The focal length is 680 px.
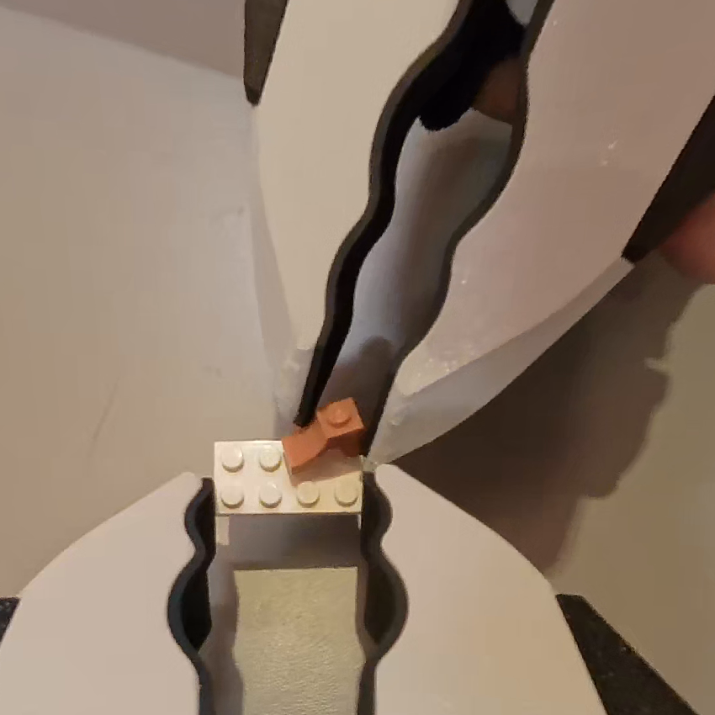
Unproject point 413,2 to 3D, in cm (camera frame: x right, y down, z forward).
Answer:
(0.7, -5.0, 12.1)

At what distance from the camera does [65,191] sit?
0.710ft

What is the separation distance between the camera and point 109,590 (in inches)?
3.39

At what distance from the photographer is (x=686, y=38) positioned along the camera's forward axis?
0.371ft

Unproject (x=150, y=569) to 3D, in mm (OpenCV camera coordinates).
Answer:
(-30, 31, 91)

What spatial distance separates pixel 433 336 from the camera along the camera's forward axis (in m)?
0.12

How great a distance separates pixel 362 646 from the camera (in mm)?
147

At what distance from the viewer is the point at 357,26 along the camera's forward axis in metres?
0.12

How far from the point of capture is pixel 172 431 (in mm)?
175

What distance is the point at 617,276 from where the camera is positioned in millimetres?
119

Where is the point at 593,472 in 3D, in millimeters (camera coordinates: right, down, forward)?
(58, 32, 175)

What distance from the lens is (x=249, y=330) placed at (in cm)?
19.3
